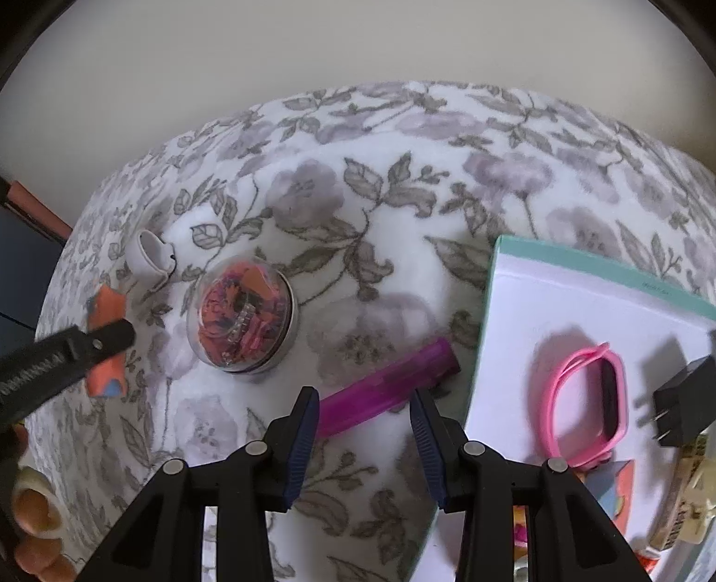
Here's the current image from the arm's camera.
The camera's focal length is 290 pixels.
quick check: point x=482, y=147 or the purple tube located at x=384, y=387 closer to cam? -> The purple tube located at x=384, y=387.
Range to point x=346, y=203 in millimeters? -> 195 millimeters.
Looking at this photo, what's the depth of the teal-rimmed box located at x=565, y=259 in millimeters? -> 120 millimeters.
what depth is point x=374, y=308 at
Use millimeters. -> 159 millimeters.
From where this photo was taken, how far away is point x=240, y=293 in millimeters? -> 145 millimeters.
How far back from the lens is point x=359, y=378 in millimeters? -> 145 millimeters.
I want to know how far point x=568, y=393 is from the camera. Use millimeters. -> 111 millimeters.
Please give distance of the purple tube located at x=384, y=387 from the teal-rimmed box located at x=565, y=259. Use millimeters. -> 116 millimeters.
